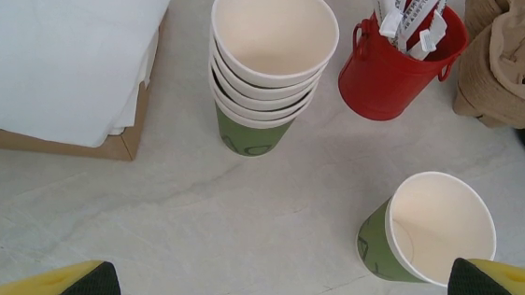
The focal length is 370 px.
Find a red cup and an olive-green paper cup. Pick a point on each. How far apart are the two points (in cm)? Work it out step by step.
Red cup: at (399, 70), depth ≈ 35.4 cm
Olive-green paper cup: at (424, 231), depth ≈ 37.1 cm
Difference in the image plane ≈ 16.4 cm
Depth difference = 37.1 - 35.4 = 1.7 cm
Distance = √(difference in the image plane² + depth difference²) = √(16.4² + 1.7²) = 16.5 cm
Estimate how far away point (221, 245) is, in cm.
34.7
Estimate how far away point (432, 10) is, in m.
0.39
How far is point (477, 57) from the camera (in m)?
0.40
